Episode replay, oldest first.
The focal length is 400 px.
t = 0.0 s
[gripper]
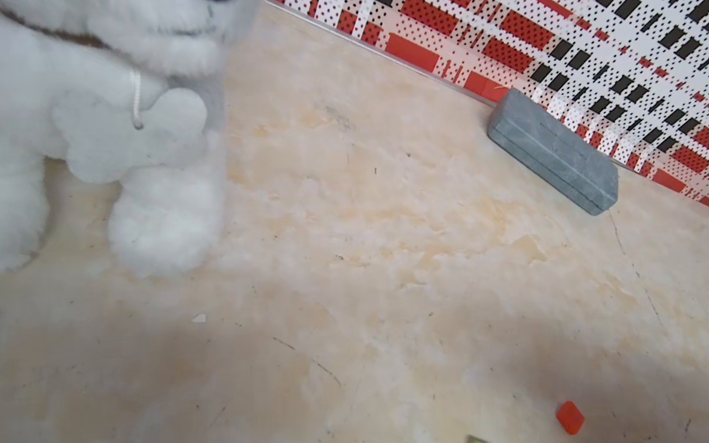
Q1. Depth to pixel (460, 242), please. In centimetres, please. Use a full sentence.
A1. Pixel (460, 242) sits 34.2 cm from the camera.

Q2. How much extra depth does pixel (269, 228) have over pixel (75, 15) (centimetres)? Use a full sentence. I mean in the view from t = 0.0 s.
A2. Behind pixel (75, 15), at a greater camera distance, sits pixel (269, 228), by 14.4 cm.

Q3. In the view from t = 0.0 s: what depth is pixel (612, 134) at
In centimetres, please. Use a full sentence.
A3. Pixel (612, 134) has a depth from the camera of 59.3 cm.

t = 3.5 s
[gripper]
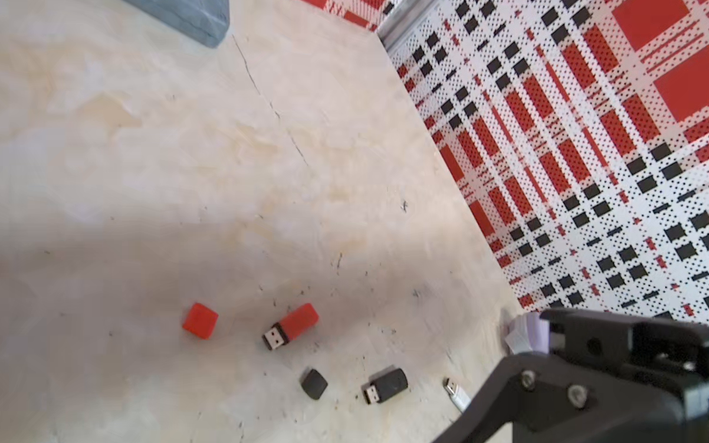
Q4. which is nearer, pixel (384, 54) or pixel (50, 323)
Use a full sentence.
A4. Comparing pixel (384, 54) and pixel (50, 323), the smaller distance from the camera belongs to pixel (50, 323).

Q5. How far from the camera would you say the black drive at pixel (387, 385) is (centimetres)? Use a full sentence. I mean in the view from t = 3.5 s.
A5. The z-distance from the camera to the black drive at pixel (387, 385) is 33.3 cm.

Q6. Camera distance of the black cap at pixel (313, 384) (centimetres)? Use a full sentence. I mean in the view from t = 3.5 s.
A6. The estimated depth of the black cap at pixel (313, 384) from the camera is 28.5 cm.

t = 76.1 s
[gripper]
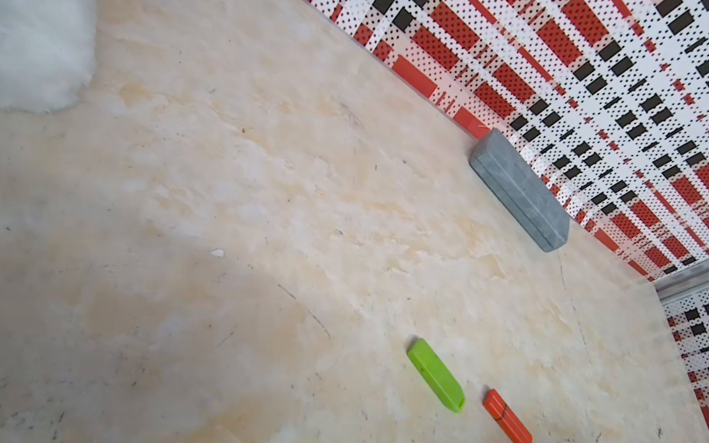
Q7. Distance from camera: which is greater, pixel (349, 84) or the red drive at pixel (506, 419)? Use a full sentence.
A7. Out of pixel (349, 84) and the red drive at pixel (506, 419), the one further from the camera is pixel (349, 84).

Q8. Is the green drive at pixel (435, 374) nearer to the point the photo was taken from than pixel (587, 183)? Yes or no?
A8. yes

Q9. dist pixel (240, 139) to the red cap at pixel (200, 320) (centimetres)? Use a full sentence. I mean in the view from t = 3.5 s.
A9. The direct distance between pixel (240, 139) and the red cap at pixel (200, 320) works out to 17.0 cm.

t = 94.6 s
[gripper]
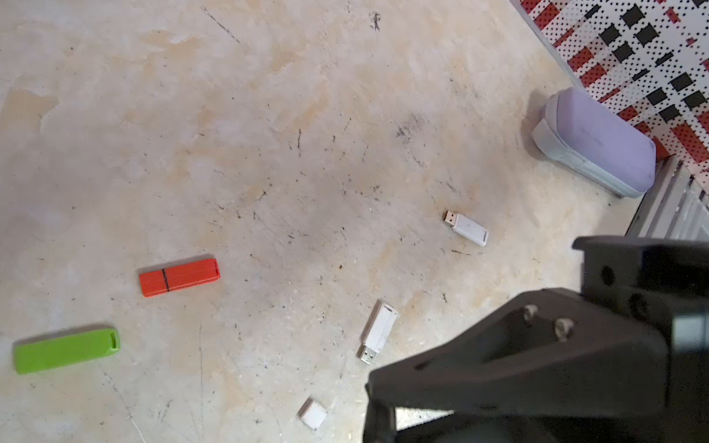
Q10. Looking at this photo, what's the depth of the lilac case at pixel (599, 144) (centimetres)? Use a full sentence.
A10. From the lens, the lilac case at pixel (599, 144) is about 47.9 cm away.

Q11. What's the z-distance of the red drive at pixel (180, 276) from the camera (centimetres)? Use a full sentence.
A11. As far as I can tell, the red drive at pixel (180, 276) is 31.2 cm from the camera.

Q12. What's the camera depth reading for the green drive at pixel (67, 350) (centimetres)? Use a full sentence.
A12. Looking through the camera, the green drive at pixel (67, 350) is about 27.4 cm away.

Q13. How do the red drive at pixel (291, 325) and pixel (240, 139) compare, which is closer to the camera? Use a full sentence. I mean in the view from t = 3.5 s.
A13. When the red drive at pixel (291, 325) and pixel (240, 139) are compared by distance to the camera, the closer is the red drive at pixel (291, 325).

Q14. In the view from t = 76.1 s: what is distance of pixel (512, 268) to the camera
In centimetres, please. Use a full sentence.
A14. Looking through the camera, pixel (512, 268) is about 45.2 cm away.

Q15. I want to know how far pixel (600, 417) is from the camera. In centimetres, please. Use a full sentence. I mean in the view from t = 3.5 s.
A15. The camera depth at pixel (600, 417) is 11.3 cm.

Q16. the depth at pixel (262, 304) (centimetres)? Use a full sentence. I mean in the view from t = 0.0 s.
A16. The camera depth at pixel (262, 304) is 24.0 cm.

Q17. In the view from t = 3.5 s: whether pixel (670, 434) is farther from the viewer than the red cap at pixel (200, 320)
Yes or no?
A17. no

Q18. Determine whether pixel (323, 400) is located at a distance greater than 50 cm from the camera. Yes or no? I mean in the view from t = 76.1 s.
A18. no

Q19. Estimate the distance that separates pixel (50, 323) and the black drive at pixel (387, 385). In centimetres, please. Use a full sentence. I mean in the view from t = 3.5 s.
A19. The straight-line distance between pixel (50, 323) and the black drive at pixel (387, 385) is 23.9 cm.

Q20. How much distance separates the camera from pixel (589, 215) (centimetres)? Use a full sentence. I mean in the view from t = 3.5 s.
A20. The photo places pixel (589, 215) at a depth of 64.4 cm.

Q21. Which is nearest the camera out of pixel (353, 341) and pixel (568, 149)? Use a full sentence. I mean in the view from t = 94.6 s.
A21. Comparing pixel (353, 341) and pixel (568, 149), the smaller distance from the camera belongs to pixel (353, 341).

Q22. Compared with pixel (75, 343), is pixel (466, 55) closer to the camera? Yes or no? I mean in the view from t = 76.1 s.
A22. no

